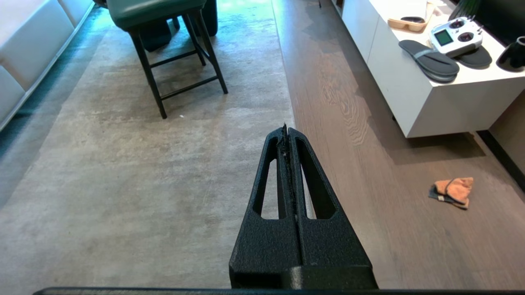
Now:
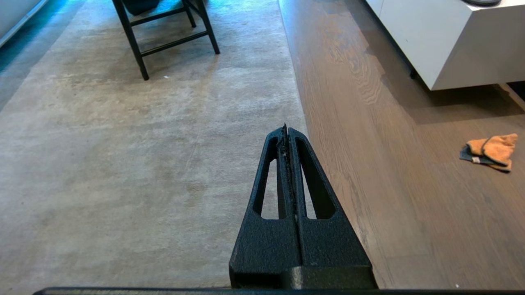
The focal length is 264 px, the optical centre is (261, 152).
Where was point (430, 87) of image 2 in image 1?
[406, 135]
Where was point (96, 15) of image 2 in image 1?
[115, 51]
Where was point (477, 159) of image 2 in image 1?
[442, 198]
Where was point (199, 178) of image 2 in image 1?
[215, 212]
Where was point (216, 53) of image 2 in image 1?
[225, 93]
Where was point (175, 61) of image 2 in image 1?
[189, 100]
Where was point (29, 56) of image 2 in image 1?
[59, 92]
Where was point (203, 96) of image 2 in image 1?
[214, 136]
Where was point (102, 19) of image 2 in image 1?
[120, 54]
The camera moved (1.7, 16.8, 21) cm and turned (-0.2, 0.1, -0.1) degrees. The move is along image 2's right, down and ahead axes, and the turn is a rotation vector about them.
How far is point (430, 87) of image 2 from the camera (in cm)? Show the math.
In image 1: (406, 135)
Lens distortion: small
Corrected for the turn = (406, 135) rotated by (0.2, -0.1, 0.1) degrees = (405, 134)
Shift in y = 134 - 87 = 47 px
Pixels from centre = 134 - 152 = -18 px
Depth = (focal length * move down - pixels from centre * move ahead) / shift = (264 * 16.8 - (-18) * 21) / 47 = (4435.2 - (-378)) / 47 = 4813.2 / 47 = 102.4 cm
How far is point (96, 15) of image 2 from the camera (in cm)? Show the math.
In image 1: (115, 51)
Lens distortion: small
Corrected for the turn = (115, 51) rotated by (0.2, -0.1, 0.1) degrees = (114, 50)
Shift in y = 50 - 15 = 35 px
Pixels from centre = 50 - 152 = -102 px
Depth = (focal length * move down - pixels from centre * move ahead) / shift = (264 * 16.8 - (-102) * 21) / 35 = (4435.2 - (-2142)) / 35 = 6577.2 / 35 = 187.9 cm
